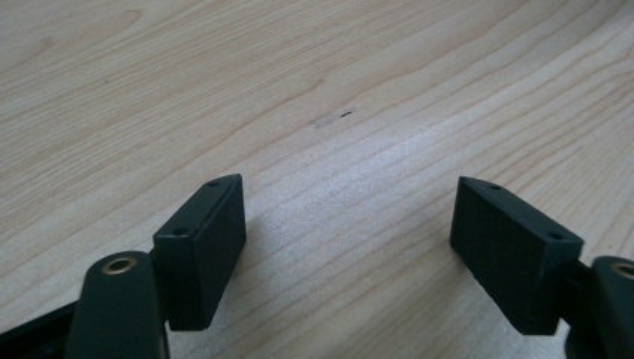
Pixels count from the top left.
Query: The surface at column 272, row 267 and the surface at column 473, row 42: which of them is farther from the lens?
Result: the surface at column 473, row 42
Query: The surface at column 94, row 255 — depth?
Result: 10.3 centimeters
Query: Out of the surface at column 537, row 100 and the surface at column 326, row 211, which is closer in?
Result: the surface at column 326, row 211
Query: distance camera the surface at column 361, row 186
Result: 11.5 centimeters
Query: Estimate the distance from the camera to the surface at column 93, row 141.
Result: 12.5 centimeters
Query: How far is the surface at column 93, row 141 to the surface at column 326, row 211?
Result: 9.4 centimeters
